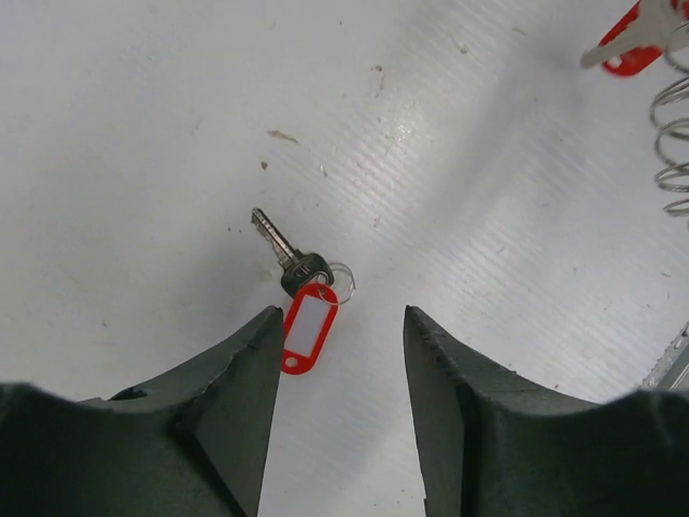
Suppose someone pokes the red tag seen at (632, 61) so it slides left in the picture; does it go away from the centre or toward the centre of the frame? toward the centre
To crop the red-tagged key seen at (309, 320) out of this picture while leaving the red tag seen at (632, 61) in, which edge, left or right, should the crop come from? left
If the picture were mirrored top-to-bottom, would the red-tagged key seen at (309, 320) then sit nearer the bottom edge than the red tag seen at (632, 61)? no
